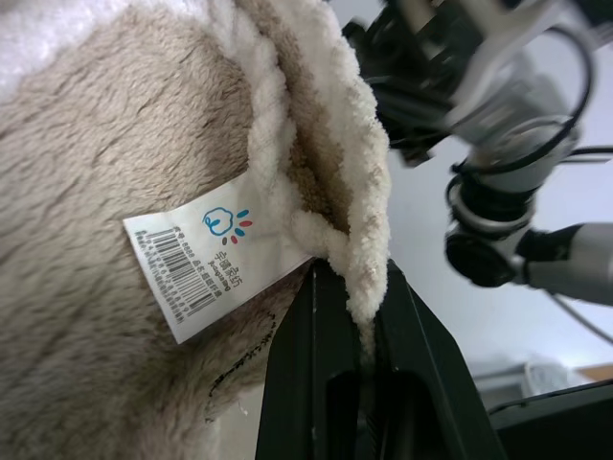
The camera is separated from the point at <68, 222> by 8.8 centimeters.
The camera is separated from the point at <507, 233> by 31.0 centimeters.
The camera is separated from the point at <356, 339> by 6.5 centimeters.
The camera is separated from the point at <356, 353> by 6.3 centimeters.
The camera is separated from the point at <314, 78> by 8.2 centimeters.
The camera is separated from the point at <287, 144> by 9.4 centimeters.
